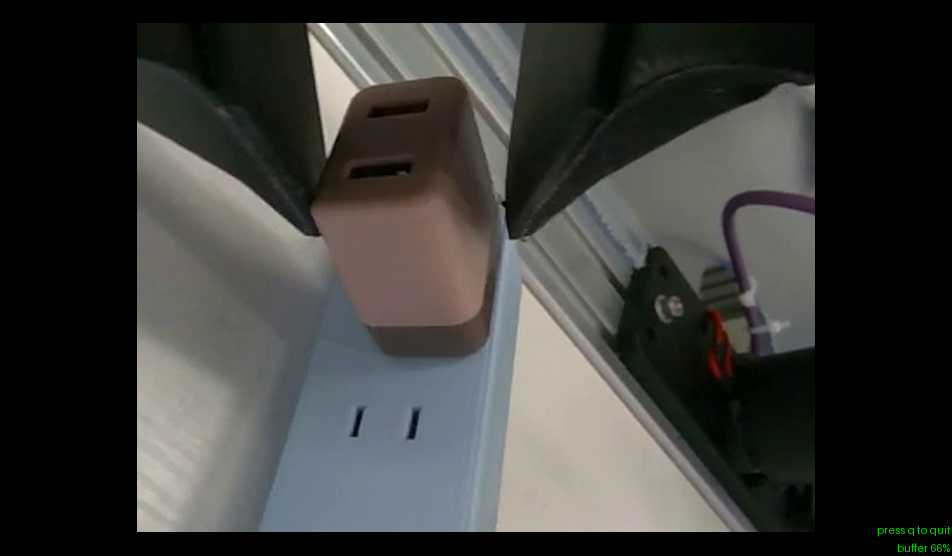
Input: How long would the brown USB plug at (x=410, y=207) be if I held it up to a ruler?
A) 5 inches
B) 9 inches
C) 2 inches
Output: C
